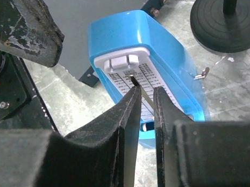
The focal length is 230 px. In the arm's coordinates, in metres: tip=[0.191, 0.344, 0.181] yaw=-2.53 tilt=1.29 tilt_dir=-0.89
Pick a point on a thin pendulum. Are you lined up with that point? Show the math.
Thin pendulum: pixel (134, 79)
Spot straight below the gripper: (183, 127)
Gap right in the image ≈ -0.009 m
Gap up in the image ≈ 0.009 m
Image right, in the arm's axes = (cos(yaw), sin(yaw)) = (cos(-2.53), sin(-2.53)) = (-0.819, -0.574)
Image up, in the arm's axes = (-sin(yaw), cos(yaw)) = (0.574, -0.819)
Move = gap right · image right + gap up · image up = -0.009 · (-0.819, -0.574) + 0.009 · (0.574, -0.819) = (0.013, -0.002) m
Target = tip + move = (0.191, 0.344) + (0.013, -0.002) = (0.204, 0.342) m
Length of the move = √(0.013² + (-0.002)²) = 0.013 m
Lined up (within 0.02 m)? 0.013 < 0.02, so yes
